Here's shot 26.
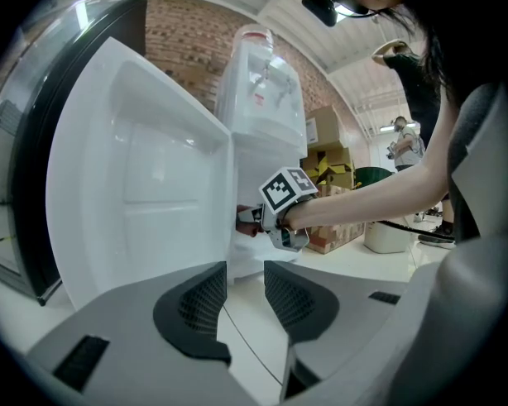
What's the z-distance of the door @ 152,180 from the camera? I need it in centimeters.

14.2 centimeters or so.

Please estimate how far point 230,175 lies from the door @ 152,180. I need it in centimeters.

Roughly 17.4 centimeters.

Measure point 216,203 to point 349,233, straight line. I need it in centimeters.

Just about 74.6 centimeters.

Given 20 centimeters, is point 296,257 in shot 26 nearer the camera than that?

No

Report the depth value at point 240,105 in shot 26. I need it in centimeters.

28.0 centimeters from the camera.

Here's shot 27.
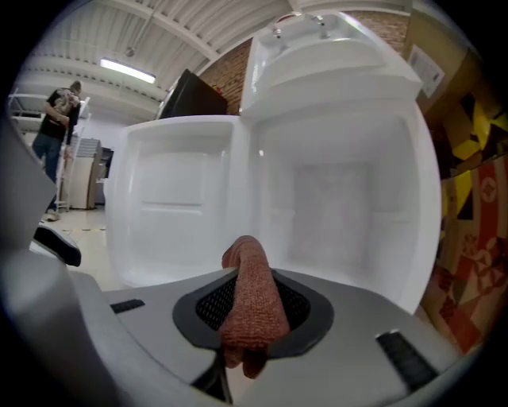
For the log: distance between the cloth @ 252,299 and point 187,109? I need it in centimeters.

My estimate is 83.4 centimeters.

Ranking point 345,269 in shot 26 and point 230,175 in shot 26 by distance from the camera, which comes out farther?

Point 345,269 in shot 26, it's more distant.

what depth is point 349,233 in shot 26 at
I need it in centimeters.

The camera is 61.8 centimeters from point 349,233 in shot 26.

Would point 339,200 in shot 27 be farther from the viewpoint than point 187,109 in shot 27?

No

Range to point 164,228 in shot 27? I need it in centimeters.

Roughly 20.1 centimeters from the viewpoint.

